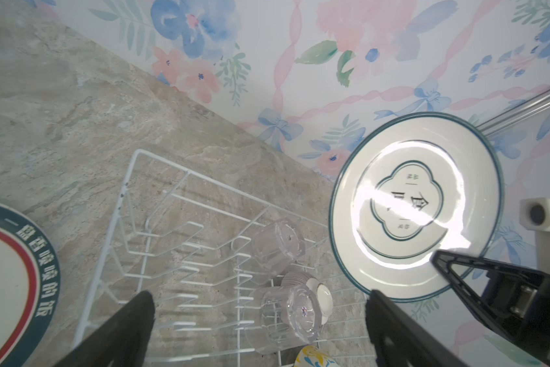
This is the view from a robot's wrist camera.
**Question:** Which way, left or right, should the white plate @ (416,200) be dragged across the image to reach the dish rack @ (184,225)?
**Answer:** left

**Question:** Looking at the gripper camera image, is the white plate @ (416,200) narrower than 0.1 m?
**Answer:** no

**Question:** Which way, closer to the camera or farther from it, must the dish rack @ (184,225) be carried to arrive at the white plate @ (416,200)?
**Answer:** closer

